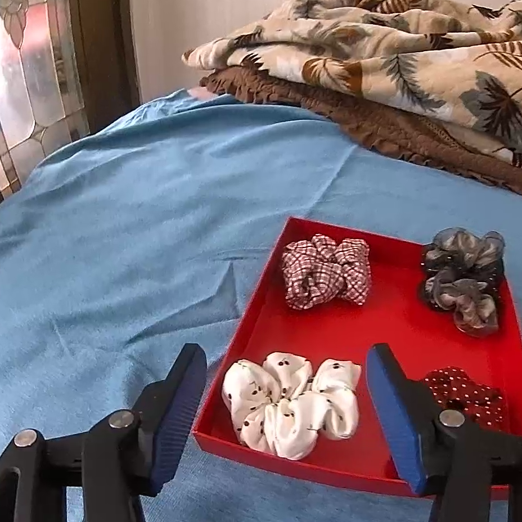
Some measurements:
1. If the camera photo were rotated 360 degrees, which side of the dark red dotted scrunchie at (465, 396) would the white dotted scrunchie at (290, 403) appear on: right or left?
left
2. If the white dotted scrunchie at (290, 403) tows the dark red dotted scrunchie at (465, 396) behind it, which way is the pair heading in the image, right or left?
left
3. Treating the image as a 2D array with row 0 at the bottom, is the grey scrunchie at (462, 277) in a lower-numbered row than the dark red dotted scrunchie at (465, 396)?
no
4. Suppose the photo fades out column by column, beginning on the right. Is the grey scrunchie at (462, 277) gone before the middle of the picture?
yes
